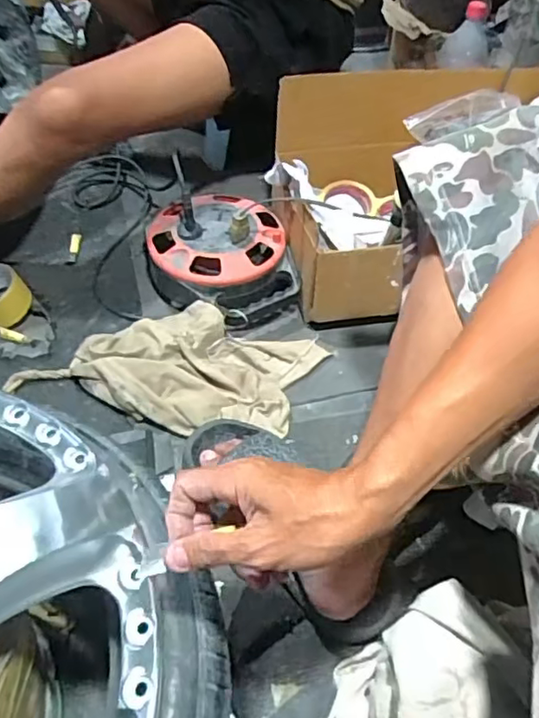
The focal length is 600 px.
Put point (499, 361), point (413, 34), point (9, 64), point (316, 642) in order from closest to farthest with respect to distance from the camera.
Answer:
1. point (499, 361)
2. point (316, 642)
3. point (9, 64)
4. point (413, 34)

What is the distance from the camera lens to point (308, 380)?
825mm

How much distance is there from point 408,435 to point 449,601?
0.240 metres

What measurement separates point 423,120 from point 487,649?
0.722 m

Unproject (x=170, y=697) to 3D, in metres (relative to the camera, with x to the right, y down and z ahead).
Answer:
(-0.067, 0.231, 0.428)

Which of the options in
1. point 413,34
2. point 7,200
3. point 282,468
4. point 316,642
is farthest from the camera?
point 413,34

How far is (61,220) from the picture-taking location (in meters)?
1.024

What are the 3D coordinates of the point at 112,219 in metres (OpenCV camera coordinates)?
(-0.278, -0.247, 1.046)

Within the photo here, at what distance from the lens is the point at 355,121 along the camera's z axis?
943mm

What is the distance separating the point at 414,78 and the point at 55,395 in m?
0.715

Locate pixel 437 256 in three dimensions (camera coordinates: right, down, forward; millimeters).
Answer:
(148, -91, 520)

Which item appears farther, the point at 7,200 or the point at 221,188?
the point at 221,188

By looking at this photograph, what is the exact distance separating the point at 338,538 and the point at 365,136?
0.769 metres

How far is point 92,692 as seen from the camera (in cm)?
57.3

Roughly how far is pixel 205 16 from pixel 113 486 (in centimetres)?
69.1

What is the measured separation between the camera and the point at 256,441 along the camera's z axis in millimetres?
682

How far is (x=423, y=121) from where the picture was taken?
896 mm

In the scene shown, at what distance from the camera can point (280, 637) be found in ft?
2.023

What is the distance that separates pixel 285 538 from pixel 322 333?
53.3cm

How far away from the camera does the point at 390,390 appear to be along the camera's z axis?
54.3cm

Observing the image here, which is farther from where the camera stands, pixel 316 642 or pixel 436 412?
pixel 316 642

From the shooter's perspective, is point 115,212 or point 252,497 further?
point 115,212

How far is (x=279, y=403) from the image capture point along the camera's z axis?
30.34 inches
